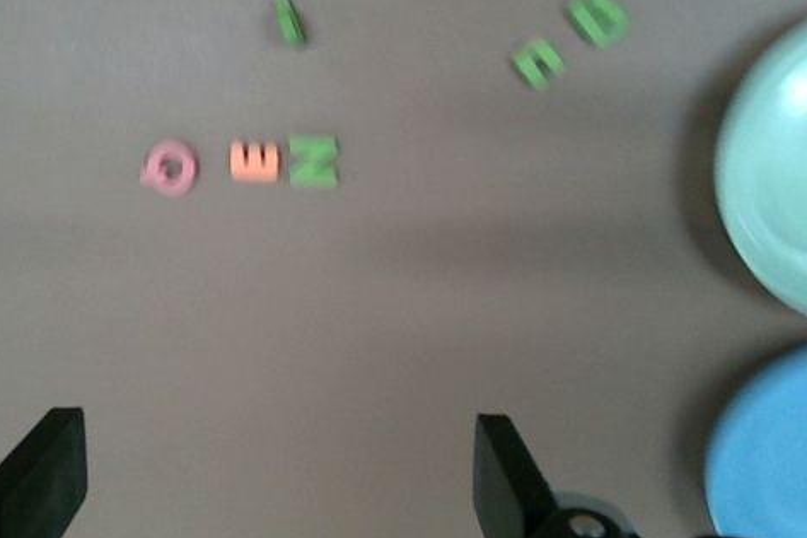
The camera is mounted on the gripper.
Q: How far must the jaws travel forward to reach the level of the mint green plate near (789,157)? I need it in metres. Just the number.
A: 0.266
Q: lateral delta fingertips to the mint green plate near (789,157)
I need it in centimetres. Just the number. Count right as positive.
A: 31.1
